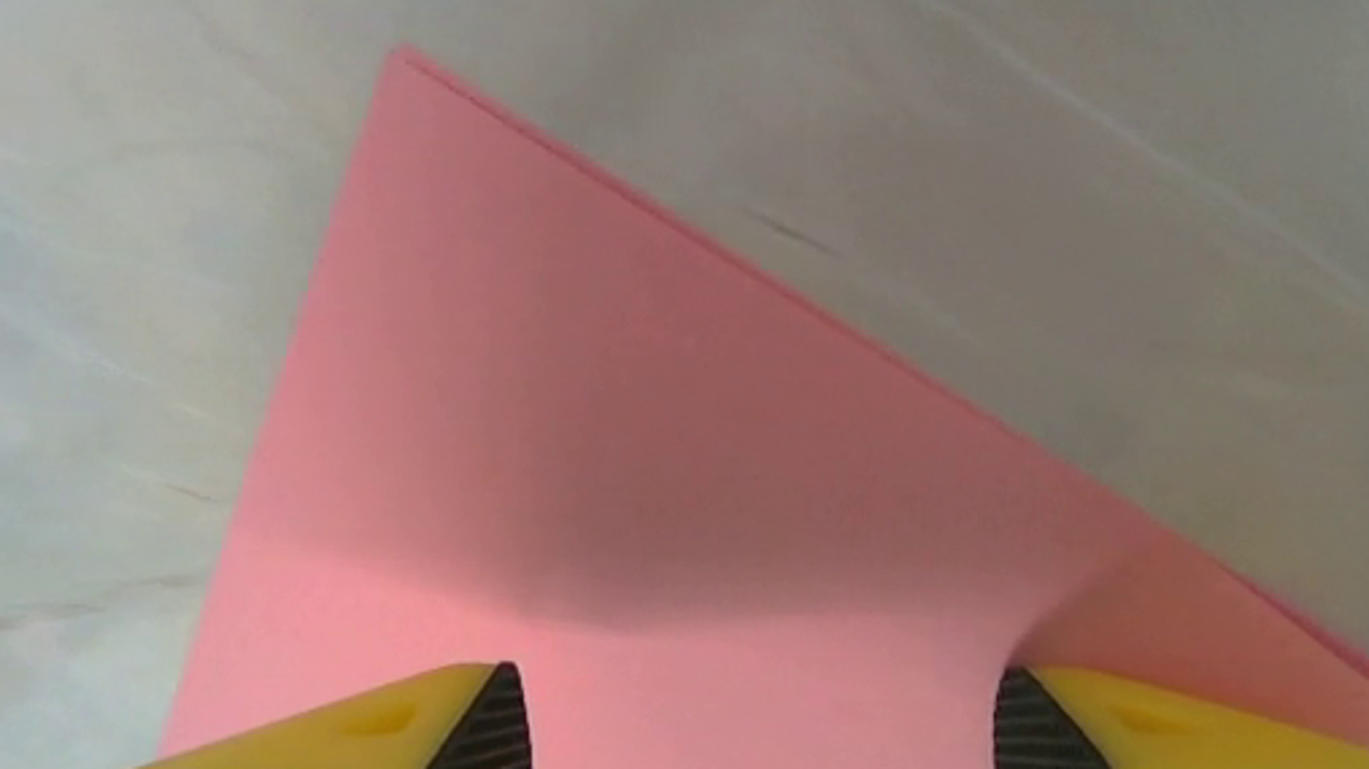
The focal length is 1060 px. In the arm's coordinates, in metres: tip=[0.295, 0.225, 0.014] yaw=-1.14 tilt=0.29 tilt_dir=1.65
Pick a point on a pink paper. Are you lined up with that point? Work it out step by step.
Pink paper: pixel (565, 446)
Spot straight below the gripper: (780, 679)
Error right in the image ~ -0.019 m
Error up in the image ~ 0.022 m
Image right, in the arm's axes = (cos(yaw), sin(yaw)) = (cos(-1.14), sin(-1.14)) = (0.418, -0.909)
Image up, in the arm's axes = (-sin(yaw), cos(yaw)) = (0.909, 0.418)
Move = error right * image right + error up * image up = -0.019 * (0.418, -0.909) + 0.022 * (0.909, 0.418) = (0.012, 0.026) m
New position = tip + move = (0.295, 0.225) + (0.012, 0.026) = (0.307, 0.251) m
Distance to move = sqrt(0.012**2 + 0.026**2) = 0.029 m
Lined up (within 0.02 m)? 0.029 >= 0.02, so no
